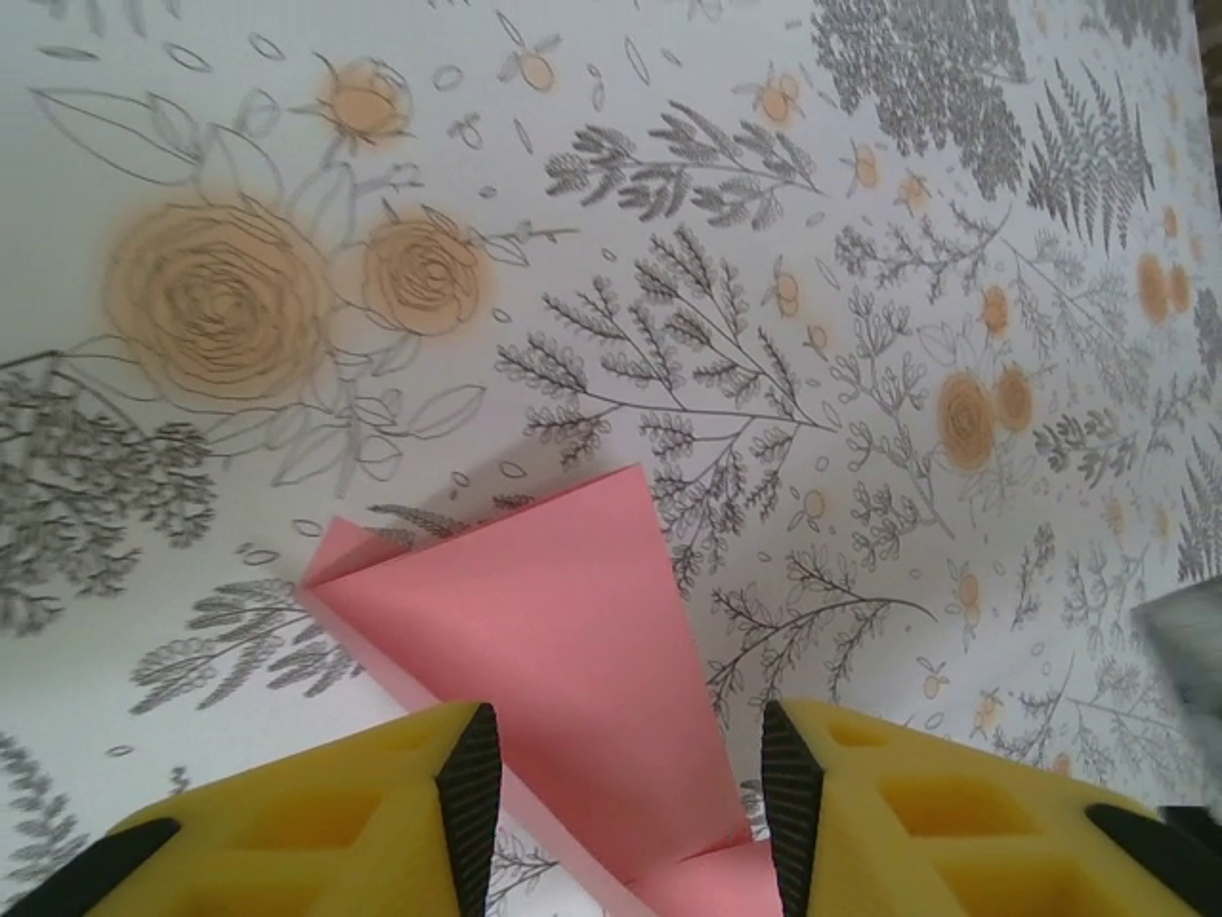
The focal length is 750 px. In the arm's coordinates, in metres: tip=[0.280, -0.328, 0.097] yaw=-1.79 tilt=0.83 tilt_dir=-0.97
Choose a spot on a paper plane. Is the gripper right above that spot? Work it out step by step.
Paper plane: pixel (554, 612)
Going straight down, the gripper lands at: (403, 659)
Gap right in the image ≈ 0.033 m
Gap up in the image ≈ 0.008 m
Image right, in the arm's axes = (cos(yaw), sin(yaw)) = (cos(-1.79), sin(-1.79)) = (-0.217, -0.976)
Image up, in the arm's axes = (-sin(yaw), cos(yaw)) = (0.976, -0.217)
Move = gap right × image right + gap up × image up = 0.033 × (-0.217, -0.976) + 0.008 × (0.976, -0.217) = (0.001, -0.034) m
Target = tip + move = (0.280, -0.328) + (0.001, -0.034) = (0.281, -0.362) m
Length of the move = √(0.001² + (-0.034)²) = 0.034 m
Lined up (within 0.02 m)? 0.034 ≥ 0.02, so no
